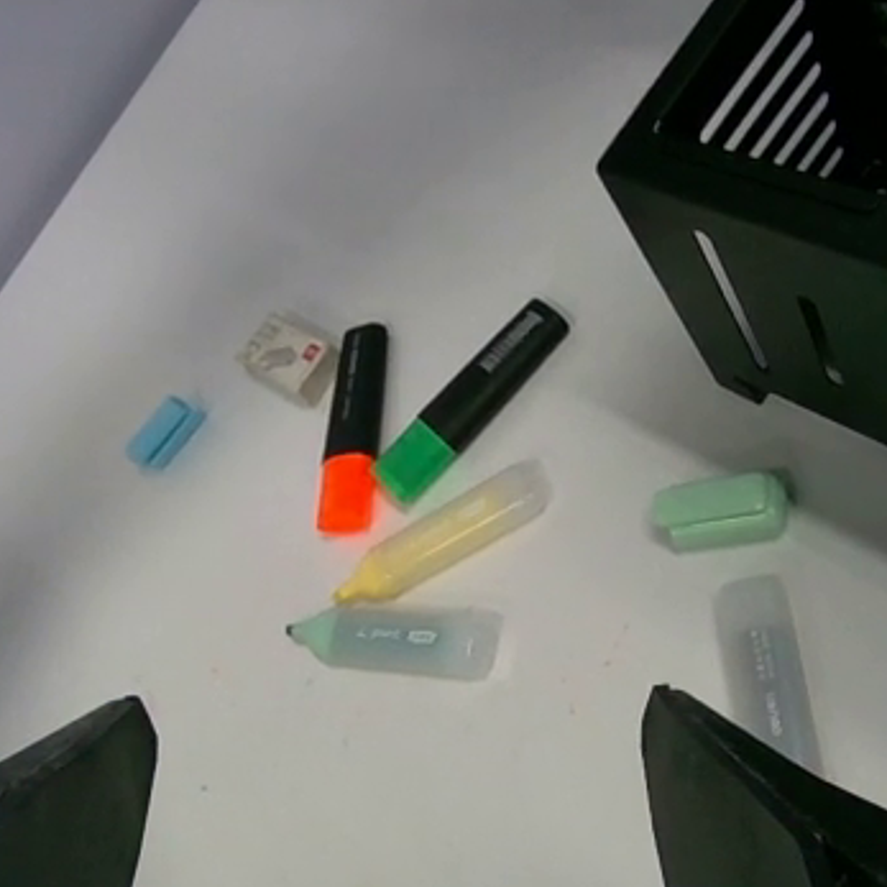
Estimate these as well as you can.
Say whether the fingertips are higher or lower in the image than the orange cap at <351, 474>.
Lower

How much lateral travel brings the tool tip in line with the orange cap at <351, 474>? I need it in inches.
Left 1.2 inches

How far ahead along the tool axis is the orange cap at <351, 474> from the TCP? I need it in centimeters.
About 24.7 centimeters

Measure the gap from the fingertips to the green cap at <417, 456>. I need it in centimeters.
About 29.2 centimeters

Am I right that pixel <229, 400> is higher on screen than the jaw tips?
Yes

